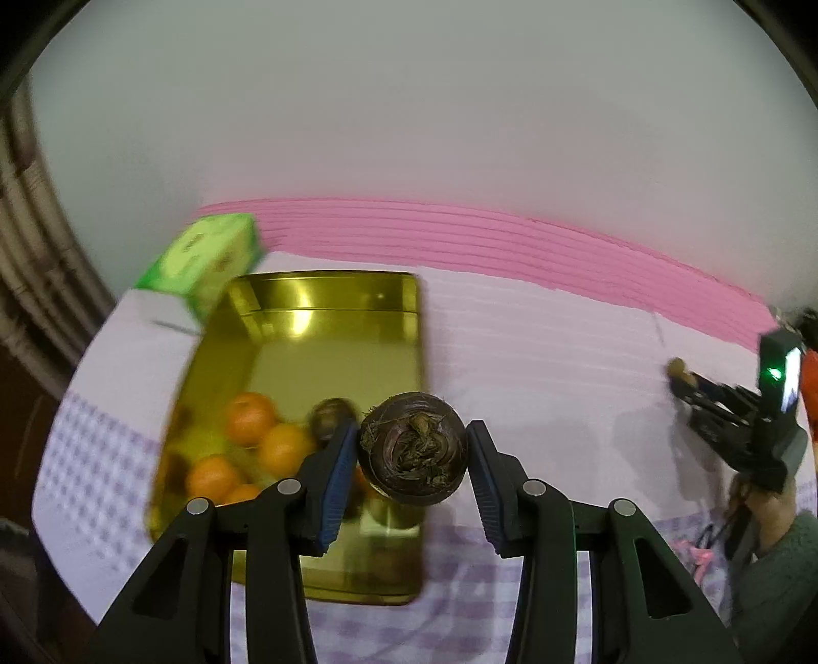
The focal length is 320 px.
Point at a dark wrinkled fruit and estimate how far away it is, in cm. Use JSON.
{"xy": [413, 452], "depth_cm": 9.8}
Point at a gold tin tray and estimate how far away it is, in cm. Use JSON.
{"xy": [299, 339], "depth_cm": 26.7}
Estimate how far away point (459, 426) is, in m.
0.104
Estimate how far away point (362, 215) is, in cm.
40.2
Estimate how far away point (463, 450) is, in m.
0.100
